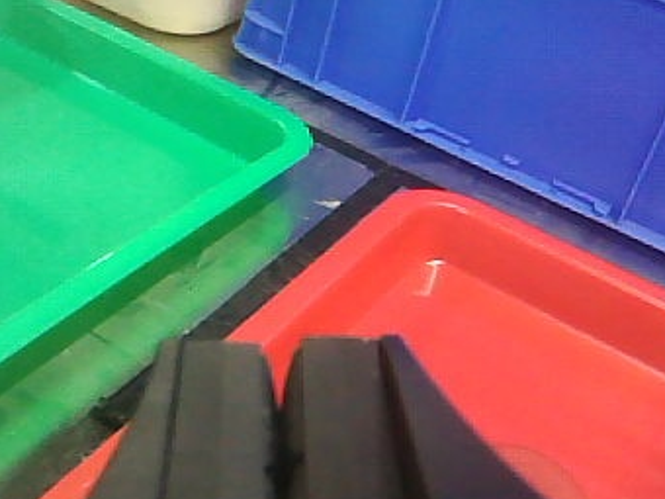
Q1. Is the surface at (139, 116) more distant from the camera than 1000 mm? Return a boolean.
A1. false

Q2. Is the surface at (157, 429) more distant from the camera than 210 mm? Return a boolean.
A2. false

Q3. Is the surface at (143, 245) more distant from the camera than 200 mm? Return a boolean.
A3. true

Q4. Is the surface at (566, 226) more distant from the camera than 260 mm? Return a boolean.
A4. true

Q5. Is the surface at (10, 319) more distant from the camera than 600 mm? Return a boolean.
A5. false

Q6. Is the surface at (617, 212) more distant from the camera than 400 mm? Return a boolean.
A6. true

